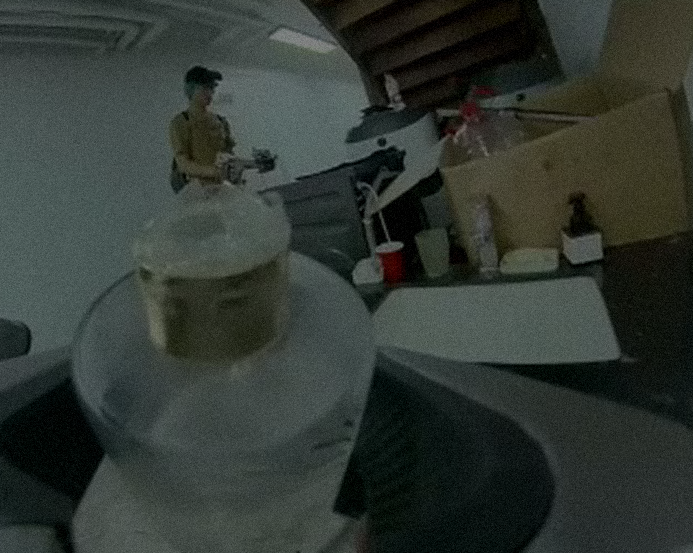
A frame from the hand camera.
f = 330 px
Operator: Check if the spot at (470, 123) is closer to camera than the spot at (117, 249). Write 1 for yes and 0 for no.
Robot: 1
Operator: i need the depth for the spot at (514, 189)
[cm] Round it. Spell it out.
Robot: Seventy-five centimetres.
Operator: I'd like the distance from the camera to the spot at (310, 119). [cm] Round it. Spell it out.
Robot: Four hundred two centimetres.
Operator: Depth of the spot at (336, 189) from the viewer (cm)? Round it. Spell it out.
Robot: One hundred eleven centimetres.
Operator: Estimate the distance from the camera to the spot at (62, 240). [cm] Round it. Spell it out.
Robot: One hundred fifty-nine centimetres.
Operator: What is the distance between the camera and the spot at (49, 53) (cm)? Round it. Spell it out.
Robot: One hundred thirty centimetres.
